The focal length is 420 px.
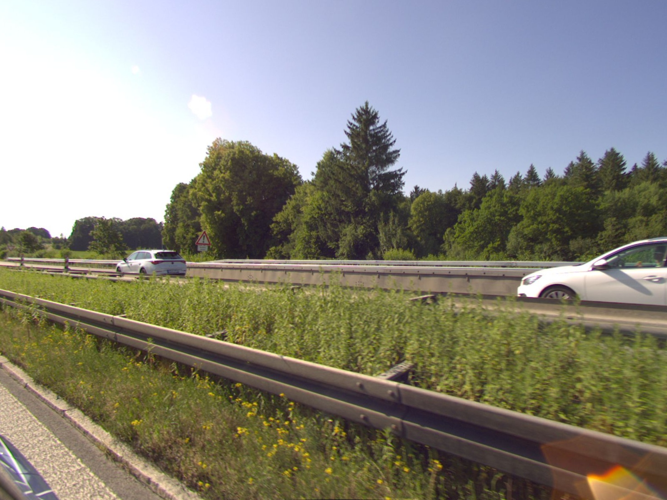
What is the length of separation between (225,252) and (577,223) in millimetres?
57670

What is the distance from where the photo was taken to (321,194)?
48092mm

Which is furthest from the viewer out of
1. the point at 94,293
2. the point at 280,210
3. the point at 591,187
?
the point at 591,187

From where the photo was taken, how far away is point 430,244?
131ft

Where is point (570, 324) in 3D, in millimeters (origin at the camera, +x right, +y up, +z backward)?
(1442, -444, -2513)

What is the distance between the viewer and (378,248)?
1465 inches

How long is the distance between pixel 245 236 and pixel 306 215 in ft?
68.7

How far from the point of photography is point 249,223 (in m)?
61.4

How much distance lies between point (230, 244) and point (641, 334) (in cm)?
6868

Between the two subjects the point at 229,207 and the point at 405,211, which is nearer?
the point at 405,211

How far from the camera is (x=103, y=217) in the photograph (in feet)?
189

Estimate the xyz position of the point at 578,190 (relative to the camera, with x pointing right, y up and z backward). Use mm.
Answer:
(42795, 10053, -71783)

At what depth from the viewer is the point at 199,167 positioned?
69.9 metres

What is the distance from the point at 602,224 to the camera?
217 feet

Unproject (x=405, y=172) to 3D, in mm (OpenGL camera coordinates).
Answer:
(6981, 7293, -39955)

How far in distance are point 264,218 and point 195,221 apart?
22.8 metres

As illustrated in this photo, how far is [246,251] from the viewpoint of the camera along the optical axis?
68283mm

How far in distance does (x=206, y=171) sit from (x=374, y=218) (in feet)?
137

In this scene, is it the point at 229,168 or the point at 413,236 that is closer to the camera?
the point at 413,236

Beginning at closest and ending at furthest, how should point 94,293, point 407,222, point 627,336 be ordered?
point 627,336 → point 94,293 → point 407,222

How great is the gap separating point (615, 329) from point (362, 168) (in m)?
37.6

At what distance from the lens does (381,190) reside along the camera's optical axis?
125ft

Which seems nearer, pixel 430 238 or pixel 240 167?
pixel 430 238
